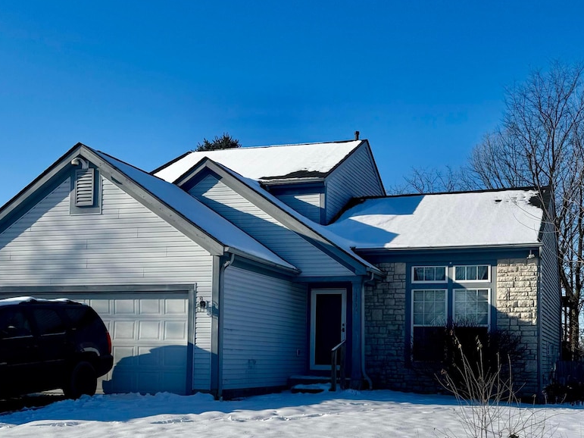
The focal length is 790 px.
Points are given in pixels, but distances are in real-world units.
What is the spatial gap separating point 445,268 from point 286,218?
3784 millimetres

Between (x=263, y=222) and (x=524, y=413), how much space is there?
26.5ft

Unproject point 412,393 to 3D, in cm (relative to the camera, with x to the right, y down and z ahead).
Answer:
(262, 380, 1702)

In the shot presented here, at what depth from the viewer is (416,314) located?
17.8 m

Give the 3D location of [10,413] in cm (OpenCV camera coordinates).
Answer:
(-425, 293, 1199)

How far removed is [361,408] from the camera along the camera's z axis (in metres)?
13.3

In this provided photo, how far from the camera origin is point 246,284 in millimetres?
15672

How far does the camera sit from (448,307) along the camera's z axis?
17487mm

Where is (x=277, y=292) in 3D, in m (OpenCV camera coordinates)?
(-0.31, 1.59, 17.15)

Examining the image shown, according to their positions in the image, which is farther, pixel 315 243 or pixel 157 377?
pixel 315 243

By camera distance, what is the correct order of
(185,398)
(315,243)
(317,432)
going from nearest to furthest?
(317,432), (185,398), (315,243)

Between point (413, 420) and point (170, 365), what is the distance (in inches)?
207

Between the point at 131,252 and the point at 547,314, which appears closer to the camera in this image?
the point at 131,252

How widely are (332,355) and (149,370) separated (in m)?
3.85

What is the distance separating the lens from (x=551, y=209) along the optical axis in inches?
811

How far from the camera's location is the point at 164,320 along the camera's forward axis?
15080mm

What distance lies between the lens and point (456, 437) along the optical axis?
9.69 m

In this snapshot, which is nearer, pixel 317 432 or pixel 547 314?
pixel 317 432

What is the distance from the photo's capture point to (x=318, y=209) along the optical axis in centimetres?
2035

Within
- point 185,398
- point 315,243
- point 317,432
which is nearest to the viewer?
point 317,432

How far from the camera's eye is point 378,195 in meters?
25.5

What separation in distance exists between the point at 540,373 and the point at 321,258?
17.4 feet

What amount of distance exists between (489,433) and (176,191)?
1060 centimetres
